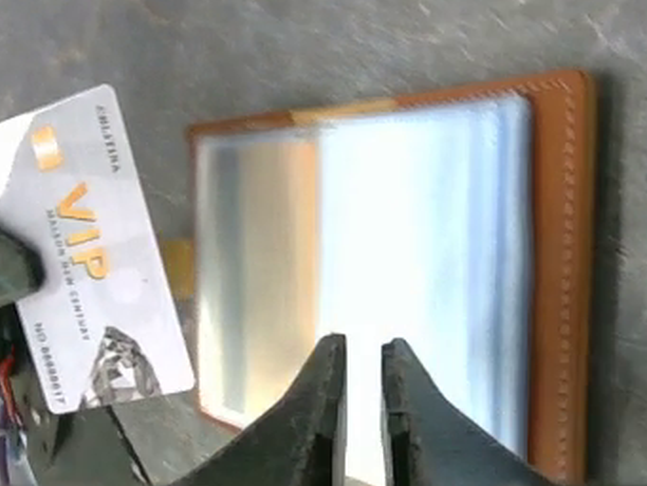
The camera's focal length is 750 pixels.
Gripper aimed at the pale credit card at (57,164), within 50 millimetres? no
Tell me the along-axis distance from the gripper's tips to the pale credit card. Approximately 71 millimetres.
